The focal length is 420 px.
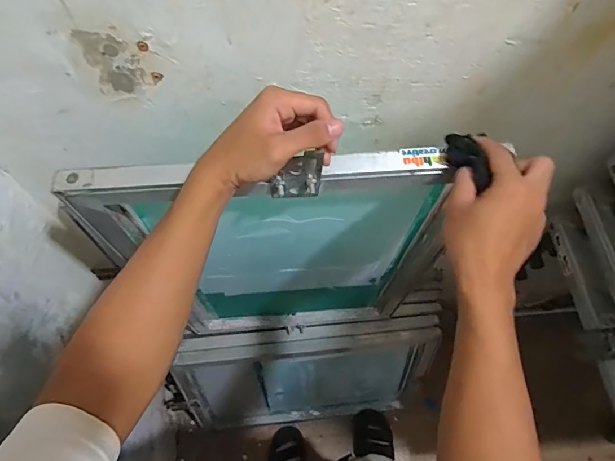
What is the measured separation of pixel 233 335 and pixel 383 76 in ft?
2.41

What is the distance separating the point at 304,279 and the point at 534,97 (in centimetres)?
47.3

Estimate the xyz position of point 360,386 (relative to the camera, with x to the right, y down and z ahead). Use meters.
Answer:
(0.159, 0.466, 1.261)

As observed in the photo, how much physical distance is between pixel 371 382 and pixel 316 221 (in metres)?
0.81

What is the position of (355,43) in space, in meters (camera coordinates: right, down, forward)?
(0.052, -0.200, 0.453)

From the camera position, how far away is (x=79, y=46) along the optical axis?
42.8 cm

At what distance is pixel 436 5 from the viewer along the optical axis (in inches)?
16.62

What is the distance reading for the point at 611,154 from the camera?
0.64 metres

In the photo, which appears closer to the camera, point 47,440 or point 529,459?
point 47,440

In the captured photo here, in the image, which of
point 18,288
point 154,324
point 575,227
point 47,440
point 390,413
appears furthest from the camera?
point 390,413

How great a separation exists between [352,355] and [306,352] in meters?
0.14

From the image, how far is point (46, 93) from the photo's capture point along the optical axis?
49.0 centimetres

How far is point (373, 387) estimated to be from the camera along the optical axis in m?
1.26

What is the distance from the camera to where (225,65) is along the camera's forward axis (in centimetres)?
46.4

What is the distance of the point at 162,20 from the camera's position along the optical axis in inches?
16.14

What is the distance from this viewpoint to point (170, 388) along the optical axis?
1.26 m

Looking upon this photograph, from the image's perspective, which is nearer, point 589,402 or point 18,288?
point 18,288

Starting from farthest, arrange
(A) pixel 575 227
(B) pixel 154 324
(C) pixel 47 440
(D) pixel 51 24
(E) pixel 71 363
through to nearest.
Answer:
(A) pixel 575 227
(D) pixel 51 24
(B) pixel 154 324
(E) pixel 71 363
(C) pixel 47 440

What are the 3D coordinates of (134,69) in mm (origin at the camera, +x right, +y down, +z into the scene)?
(-189, -175, 459)

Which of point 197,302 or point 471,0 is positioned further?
point 197,302

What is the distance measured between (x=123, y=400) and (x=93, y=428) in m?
0.03

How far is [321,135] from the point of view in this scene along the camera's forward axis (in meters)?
0.36

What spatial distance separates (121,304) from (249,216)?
0.24 meters
